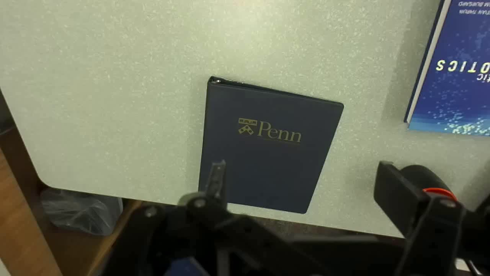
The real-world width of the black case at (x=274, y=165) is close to 0.261 m.
